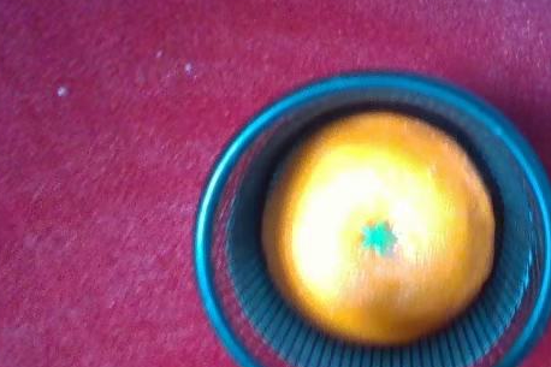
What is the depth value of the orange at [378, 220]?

20.8 centimetres.

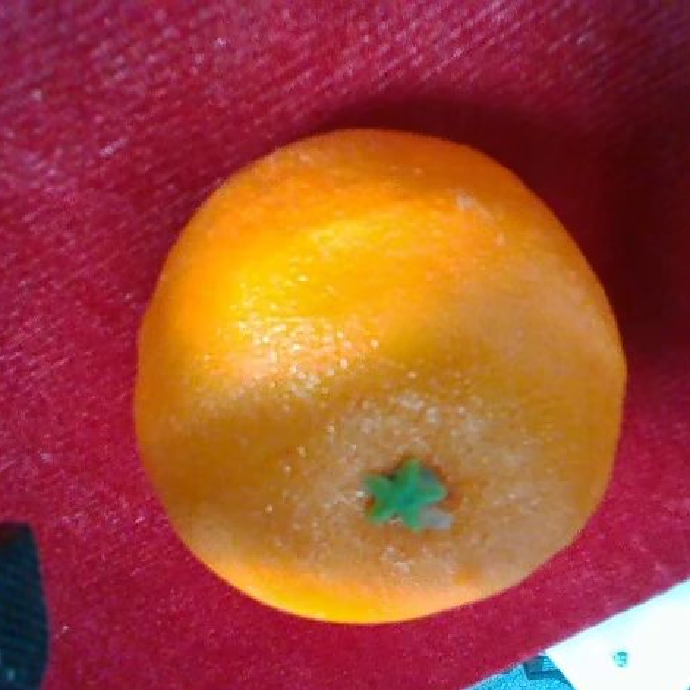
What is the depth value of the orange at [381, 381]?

10.8 centimetres.

